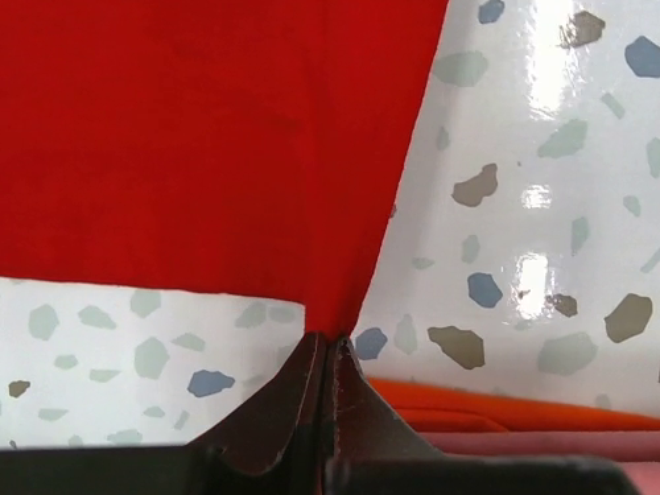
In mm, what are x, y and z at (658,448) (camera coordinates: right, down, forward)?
(113, 69, 169)

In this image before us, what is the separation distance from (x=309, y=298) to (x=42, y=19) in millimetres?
146

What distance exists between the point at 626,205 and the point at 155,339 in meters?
0.199

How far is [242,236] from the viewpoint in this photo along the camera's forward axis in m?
0.207

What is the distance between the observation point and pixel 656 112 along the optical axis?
17.8 centimetres

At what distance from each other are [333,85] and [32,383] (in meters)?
0.191

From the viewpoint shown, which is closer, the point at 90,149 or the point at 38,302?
the point at 90,149

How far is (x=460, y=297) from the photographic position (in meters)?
0.203

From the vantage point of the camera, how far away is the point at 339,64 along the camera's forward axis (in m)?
0.184

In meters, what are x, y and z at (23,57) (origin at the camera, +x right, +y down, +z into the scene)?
(-0.118, -0.073, 0.204)

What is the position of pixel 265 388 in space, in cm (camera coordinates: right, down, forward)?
(-1.3, 2.8, 10.1)

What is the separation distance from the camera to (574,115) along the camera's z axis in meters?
0.182

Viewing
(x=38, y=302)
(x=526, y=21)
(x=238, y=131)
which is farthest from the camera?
(x=38, y=302)

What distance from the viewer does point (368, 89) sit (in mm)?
182

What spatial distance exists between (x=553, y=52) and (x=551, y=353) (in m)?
0.115

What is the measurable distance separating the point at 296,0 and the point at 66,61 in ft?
0.300

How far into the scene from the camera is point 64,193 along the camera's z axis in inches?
8.44

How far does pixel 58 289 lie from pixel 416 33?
7.10 inches

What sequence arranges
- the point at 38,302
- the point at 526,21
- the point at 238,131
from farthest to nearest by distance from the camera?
the point at 38,302 > the point at 238,131 > the point at 526,21

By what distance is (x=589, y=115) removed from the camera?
18.1 centimetres

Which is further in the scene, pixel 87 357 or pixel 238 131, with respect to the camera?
pixel 87 357

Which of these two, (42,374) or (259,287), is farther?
(42,374)

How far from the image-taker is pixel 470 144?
0.622ft
